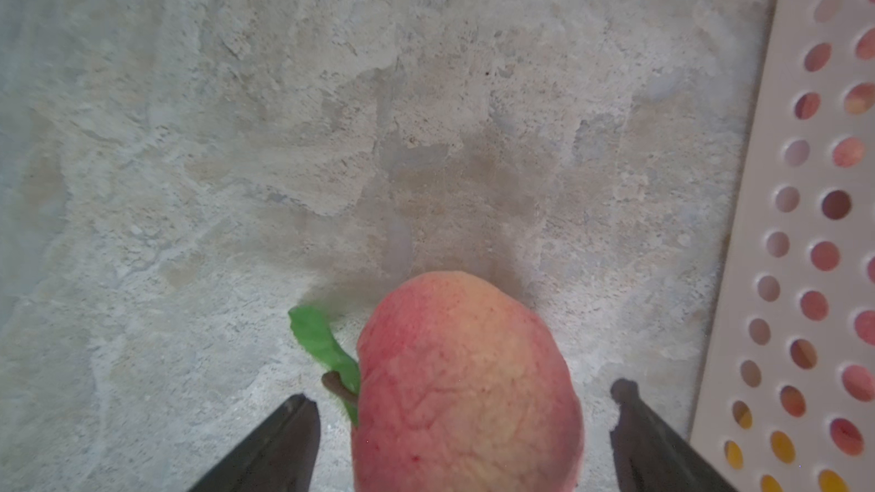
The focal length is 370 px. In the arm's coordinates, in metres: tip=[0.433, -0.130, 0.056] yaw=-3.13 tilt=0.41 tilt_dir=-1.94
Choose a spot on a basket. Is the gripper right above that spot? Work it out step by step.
Basket: pixel (783, 138)
Spot straight below the gripper: (468, 404)
Offset right in the picture ≈ 0.112 m
Offset up in the picture ≈ 0.064 m
Picture right, in the arm's axes = (cos(yaw), sin(yaw)) = (cos(-3.13), sin(-3.13)) = (-1.000, -0.012)
Picture up, in the arm's axes = (-sin(yaw), cos(yaw)) = (0.012, -1.000)
Move = offset right × picture right + offset up × picture up = 0.112 × (-1.000, -0.012) + 0.064 × (0.012, -1.000) = (-0.111, -0.065) m
New position = tip + move = (0.433, -0.130) + (-0.111, -0.065) = (0.322, -0.195) m
Distance to move = √((-0.111)² + (-0.065)²) = 0.129 m
Lined up (within 0.02 m)? 0.129 ≥ 0.02, so no
